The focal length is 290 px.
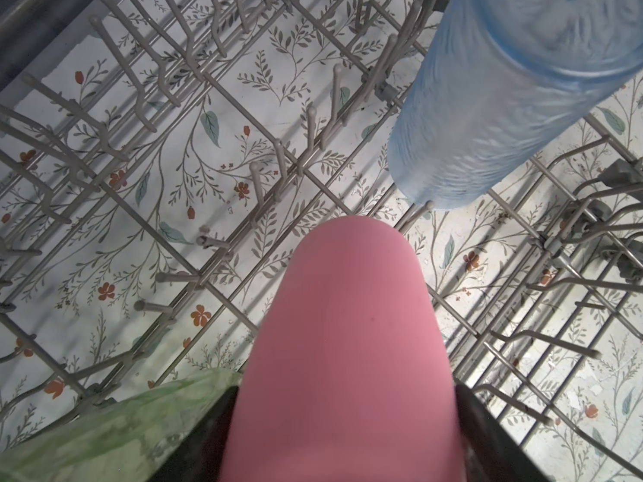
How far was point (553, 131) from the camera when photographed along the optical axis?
0.351 feet

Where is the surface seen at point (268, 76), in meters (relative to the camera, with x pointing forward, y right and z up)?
(0.269, -0.047, 0.142)

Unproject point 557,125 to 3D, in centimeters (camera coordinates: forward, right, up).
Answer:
(10.1, 8.9, 4.1)

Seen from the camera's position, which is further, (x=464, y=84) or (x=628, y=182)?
(x=628, y=182)

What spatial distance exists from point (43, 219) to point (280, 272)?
8.00 inches

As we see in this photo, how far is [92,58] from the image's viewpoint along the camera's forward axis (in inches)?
10.83

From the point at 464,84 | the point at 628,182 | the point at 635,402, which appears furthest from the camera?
the point at 635,402

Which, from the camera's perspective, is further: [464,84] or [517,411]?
[517,411]

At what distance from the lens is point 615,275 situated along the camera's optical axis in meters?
0.25

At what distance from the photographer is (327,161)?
10.37 inches

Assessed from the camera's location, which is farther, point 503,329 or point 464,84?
point 503,329

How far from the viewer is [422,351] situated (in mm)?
75

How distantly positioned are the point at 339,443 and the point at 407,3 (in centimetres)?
33.7

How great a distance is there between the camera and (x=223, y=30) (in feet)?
0.89

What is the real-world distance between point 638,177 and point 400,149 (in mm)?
161

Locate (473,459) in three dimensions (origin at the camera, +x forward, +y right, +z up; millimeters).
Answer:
(66, 36, -48)

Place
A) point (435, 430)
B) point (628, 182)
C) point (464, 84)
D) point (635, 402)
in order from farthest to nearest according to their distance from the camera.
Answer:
point (635, 402)
point (628, 182)
point (464, 84)
point (435, 430)

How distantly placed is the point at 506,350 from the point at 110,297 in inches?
13.69

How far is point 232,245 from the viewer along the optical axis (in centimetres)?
26.0

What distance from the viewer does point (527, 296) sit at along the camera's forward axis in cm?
25.1

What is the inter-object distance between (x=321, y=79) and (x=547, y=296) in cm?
28.0

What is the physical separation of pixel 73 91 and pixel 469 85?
1.079ft

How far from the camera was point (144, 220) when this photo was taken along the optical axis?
265 millimetres
